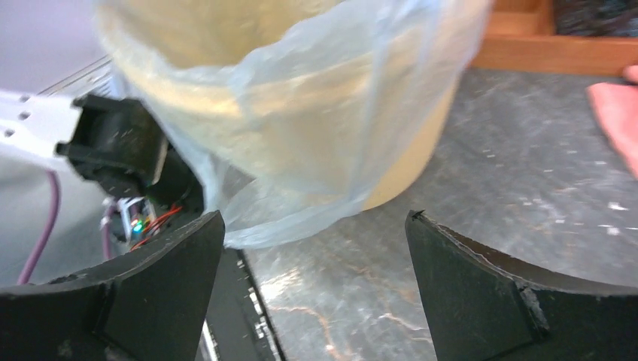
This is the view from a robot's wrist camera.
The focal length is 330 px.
Relative to the gripper, how far over to the left or right is the trash bin near [296, 90]?
Answer: left: 0.7 cm
Suppose you drive the end effector forward by 4 cm. Would you still come up short of the trash bin near [296, 90]? Return a boolean.
Answer: false
